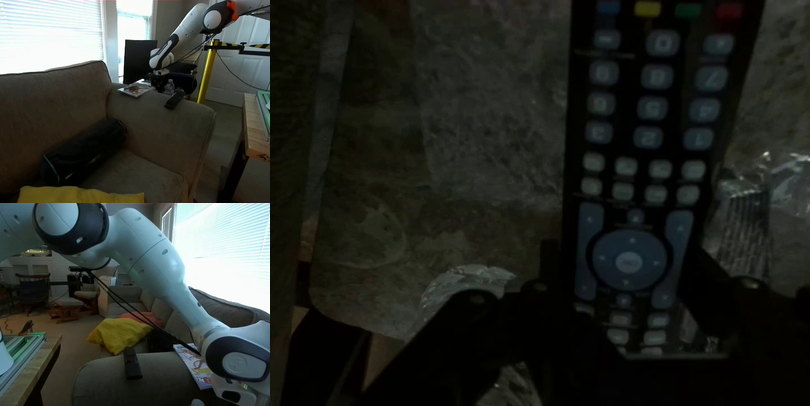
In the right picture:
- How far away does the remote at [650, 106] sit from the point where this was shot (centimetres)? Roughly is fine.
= 12
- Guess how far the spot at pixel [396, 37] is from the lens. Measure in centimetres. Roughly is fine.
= 16
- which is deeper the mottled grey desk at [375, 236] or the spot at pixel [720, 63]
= mottled grey desk at [375, 236]
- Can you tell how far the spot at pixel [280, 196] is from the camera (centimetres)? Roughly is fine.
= 15
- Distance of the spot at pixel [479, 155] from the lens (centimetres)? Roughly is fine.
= 19
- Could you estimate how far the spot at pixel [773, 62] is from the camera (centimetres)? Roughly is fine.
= 16
